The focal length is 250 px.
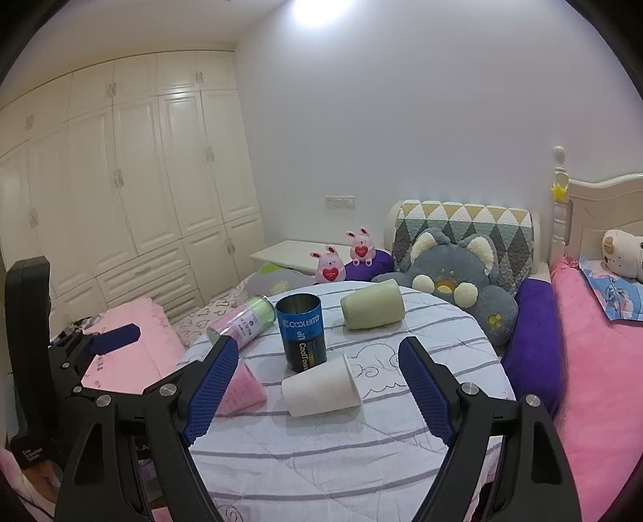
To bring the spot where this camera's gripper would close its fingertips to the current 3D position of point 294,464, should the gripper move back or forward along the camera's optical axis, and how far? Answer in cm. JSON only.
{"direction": "forward", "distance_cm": 8.7}

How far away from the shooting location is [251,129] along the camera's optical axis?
187.5 cm

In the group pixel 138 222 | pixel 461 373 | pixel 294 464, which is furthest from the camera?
pixel 138 222

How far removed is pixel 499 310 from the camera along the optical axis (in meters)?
0.651

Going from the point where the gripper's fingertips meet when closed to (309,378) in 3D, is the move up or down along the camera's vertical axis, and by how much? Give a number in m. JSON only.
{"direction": "down", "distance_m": 0.085}

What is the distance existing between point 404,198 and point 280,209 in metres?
1.106

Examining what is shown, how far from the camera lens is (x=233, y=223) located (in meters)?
2.077

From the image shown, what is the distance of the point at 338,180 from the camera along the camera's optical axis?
1501 millimetres

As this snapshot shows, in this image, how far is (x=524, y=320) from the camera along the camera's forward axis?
1.734 feet

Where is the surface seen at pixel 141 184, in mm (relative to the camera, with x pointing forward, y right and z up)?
(1441, -1330, 684)

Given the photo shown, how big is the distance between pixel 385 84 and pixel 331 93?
1.262 ft

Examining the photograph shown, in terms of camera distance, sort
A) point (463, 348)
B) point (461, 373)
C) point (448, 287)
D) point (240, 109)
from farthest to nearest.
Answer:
point (240, 109)
point (448, 287)
point (463, 348)
point (461, 373)

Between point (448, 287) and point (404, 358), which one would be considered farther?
point (448, 287)

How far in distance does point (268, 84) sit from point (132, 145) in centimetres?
116.8

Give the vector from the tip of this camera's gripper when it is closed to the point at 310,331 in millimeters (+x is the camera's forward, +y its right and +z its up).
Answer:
(204, -11, -40)

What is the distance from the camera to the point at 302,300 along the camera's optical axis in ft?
1.236

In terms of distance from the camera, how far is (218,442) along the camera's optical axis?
0.248 metres

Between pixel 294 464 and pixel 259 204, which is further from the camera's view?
pixel 259 204

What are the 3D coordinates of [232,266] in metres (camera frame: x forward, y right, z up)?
(2.146, -0.764, 0.083)

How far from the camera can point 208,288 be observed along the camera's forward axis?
2007mm

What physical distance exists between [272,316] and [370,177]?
1141 mm

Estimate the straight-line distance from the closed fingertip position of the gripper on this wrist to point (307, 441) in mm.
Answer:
198

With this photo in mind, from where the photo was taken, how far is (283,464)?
0.217 m

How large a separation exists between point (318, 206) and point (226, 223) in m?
0.865

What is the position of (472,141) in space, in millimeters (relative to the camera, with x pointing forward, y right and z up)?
(853, 711, 612)

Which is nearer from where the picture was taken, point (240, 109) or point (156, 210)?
point (156, 210)

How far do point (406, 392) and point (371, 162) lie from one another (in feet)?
4.237
